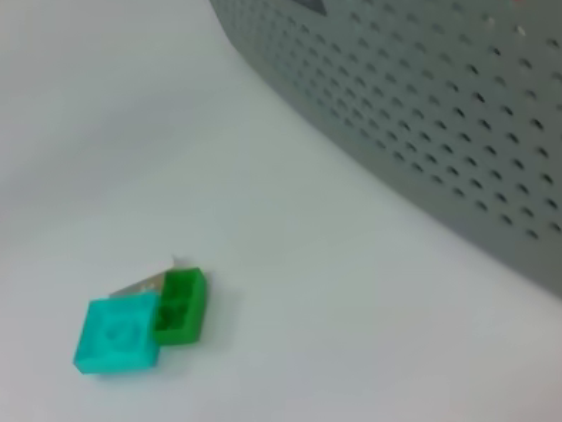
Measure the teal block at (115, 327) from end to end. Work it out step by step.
True span ≈ 3.3 cm
Endpoints: (115, 296), (117, 372)
Span in the image = √((117 − 115)² + (372 − 296)²) = 76 px
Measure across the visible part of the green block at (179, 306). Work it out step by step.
True span ≈ 1.8 cm
Endpoints: (160, 303), (204, 311)
Span in the image = √((204 − 160)² + (311 − 303)²) = 45 px
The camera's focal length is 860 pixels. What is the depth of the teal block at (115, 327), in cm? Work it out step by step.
Distance = focal length × true span / span in the image = 860 × 3.3 / 76 = 37.3 cm
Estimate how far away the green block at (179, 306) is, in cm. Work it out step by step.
Distance = focal length × true span / span in the image = 860 × 1.8 / 45 = 34.4 cm
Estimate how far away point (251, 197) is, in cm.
38.9
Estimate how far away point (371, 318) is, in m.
0.32
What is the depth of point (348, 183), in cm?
36.9
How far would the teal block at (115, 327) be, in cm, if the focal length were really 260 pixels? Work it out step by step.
Distance = focal length × true span / span in the image = 260 × 3.3 / 76 = 11.3 cm
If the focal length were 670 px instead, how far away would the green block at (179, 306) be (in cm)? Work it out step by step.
Distance = focal length × true span / span in the image = 670 × 1.8 / 45 = 26.8 cm
